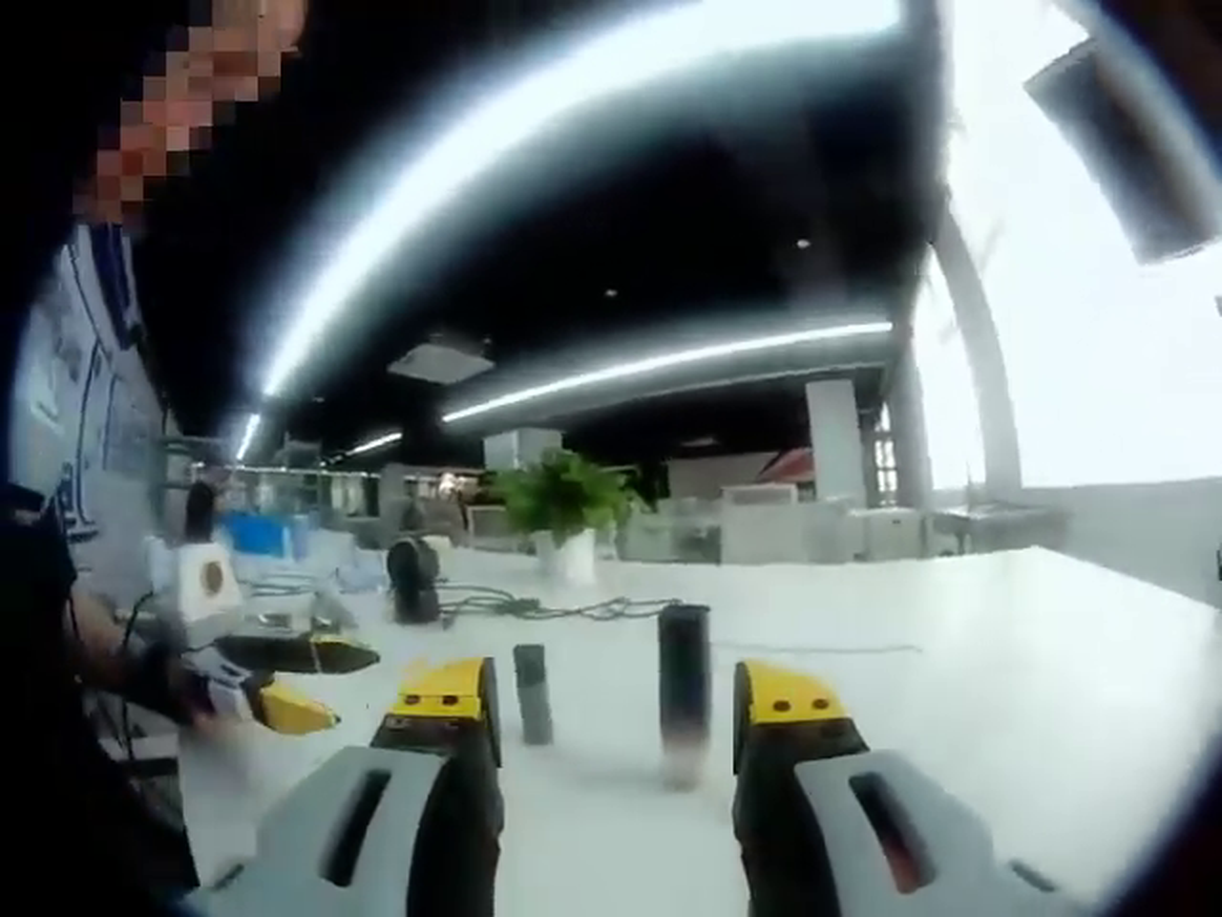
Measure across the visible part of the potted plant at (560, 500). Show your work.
Real size ~ 24.8 cm
Edges: (535, 545), (584, 458)
Size in the image = sqrt((584 - 535)**2 + (545 - 458)**2) = 100 px
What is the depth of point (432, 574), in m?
0.597
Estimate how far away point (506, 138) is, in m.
1.493
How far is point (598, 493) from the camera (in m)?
0.929
